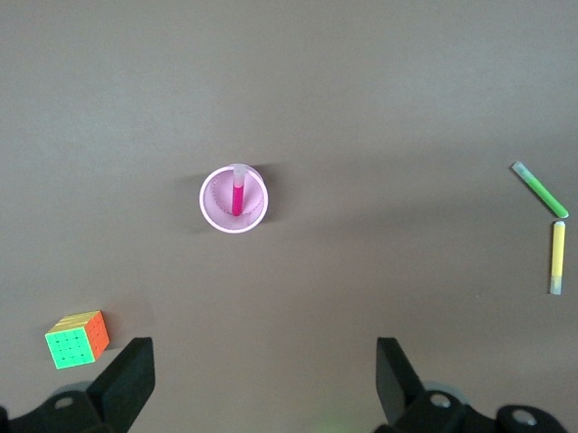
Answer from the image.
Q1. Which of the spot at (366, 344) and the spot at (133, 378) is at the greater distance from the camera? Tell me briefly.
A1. The spot at (366, 344) is the more distant one.

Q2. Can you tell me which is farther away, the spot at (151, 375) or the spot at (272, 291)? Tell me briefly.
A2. The spot at (272, 291) is farther.

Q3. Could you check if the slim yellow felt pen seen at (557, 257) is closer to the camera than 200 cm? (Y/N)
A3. Y

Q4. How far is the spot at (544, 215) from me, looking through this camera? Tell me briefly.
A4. 64.2 cm or so.

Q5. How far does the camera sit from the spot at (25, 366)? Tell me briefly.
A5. Around 63.1 cm.

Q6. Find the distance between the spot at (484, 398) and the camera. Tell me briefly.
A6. Estimated at 70.6 cm.

